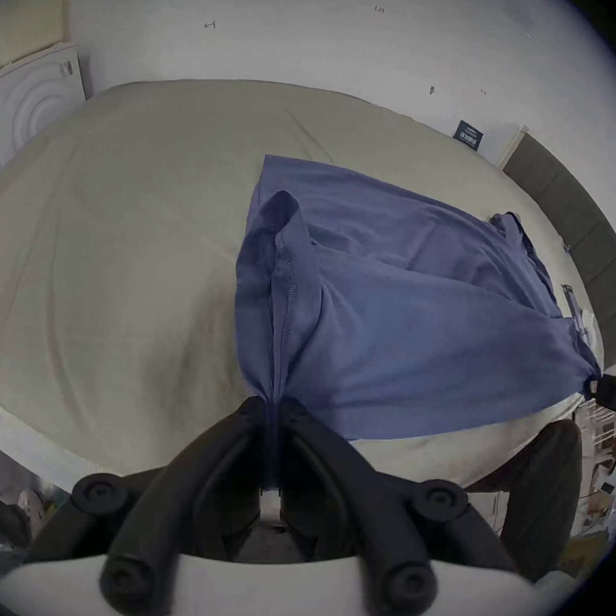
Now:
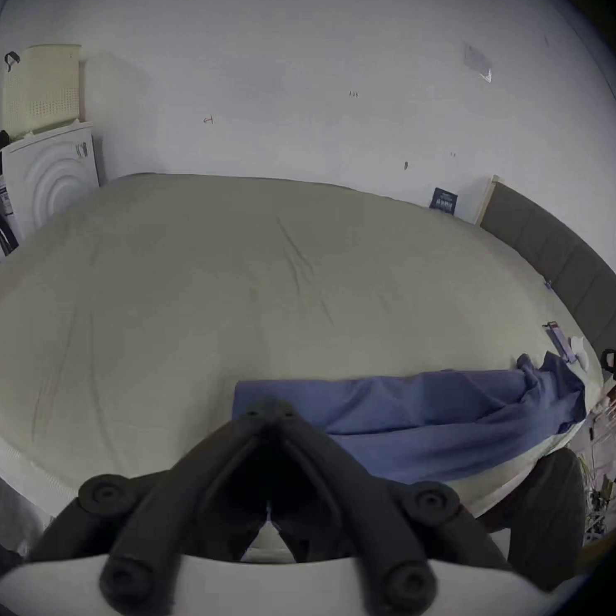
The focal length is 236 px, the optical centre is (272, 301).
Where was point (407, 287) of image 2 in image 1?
[437, 197]
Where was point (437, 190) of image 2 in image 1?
[462, 123]
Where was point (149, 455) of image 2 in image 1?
[107, 378]
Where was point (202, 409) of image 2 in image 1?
[180, 309]
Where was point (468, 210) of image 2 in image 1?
[492, 151]
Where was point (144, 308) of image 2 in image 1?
[118, 193]
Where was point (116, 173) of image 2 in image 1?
[104, 85]
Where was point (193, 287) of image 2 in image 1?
[181, 167]
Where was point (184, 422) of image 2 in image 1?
[155, 330]
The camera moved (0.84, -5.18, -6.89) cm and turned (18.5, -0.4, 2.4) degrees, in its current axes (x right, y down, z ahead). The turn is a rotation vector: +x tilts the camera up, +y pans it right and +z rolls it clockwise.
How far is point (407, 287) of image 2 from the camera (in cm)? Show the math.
In image 1: (437, 197)
Lens distortion: too large to triangulate
Estimated depth ≈ 41.7 cm
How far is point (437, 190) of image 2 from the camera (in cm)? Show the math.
In image 1: (462, 123)
Lens distortion: too large to triangulate
Estimated depth ≈ 98.9 cm
